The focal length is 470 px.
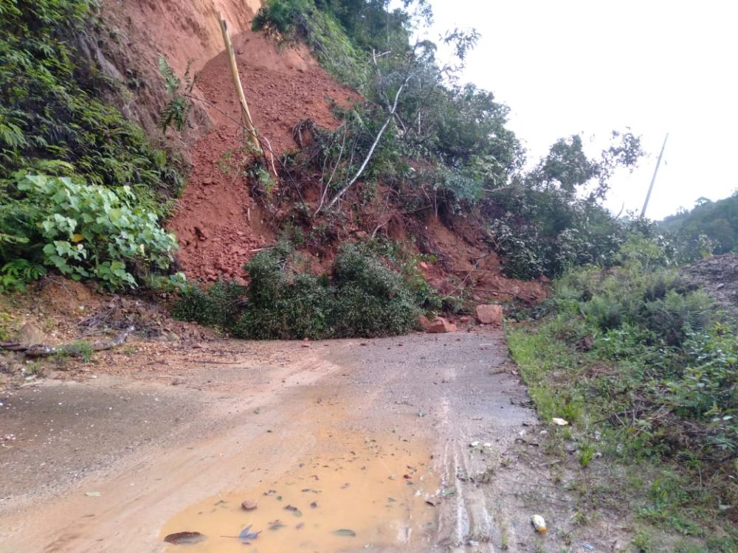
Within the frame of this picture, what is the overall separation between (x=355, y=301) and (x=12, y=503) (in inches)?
246

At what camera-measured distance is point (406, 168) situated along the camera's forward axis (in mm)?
13172

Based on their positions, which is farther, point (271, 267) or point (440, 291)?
point (440, 291)

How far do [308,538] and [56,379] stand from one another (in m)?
3.58

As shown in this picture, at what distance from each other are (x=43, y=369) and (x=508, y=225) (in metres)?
12.3

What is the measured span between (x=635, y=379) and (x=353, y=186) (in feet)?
28.7

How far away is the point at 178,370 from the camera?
5.44 m

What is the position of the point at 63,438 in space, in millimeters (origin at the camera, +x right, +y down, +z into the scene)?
(-2291, 1213, 3553)

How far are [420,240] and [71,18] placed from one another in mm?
8882

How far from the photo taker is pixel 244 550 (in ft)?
7.83

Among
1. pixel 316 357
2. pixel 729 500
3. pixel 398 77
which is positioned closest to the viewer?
pixel 729 500

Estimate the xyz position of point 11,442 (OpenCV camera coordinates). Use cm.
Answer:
(-256, 119, 340)

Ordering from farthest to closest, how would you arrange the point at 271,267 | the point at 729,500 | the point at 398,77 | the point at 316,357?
the point at 398,77 > the point at 271,267 > the point at 316,357 > the point at 729,500

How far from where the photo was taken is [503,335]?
855cm

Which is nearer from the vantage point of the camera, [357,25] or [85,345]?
[85,345]

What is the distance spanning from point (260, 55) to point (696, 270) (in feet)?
41.8

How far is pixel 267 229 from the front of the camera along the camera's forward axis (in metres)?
10.6

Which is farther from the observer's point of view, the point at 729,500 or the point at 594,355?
the point at 594,355

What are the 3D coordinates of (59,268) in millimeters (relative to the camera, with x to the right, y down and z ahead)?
(-3967, -99, 6078)

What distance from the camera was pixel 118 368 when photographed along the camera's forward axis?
5.26 m

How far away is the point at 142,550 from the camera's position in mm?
2350

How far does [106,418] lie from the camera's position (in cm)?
395

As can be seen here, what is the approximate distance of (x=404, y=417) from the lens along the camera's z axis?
4336 mm
